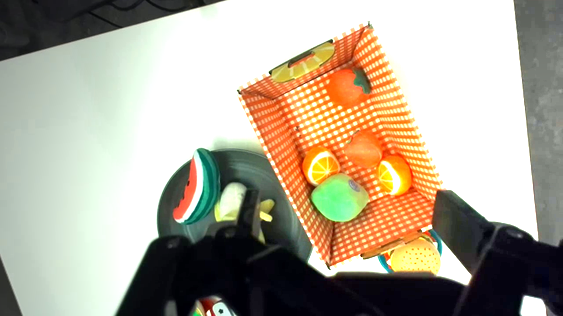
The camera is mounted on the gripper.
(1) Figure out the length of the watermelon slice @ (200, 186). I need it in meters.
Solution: 0.111 metres
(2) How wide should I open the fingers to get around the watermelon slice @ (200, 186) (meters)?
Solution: 0.049 metres
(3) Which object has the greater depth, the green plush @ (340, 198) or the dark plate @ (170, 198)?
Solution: the dark plate
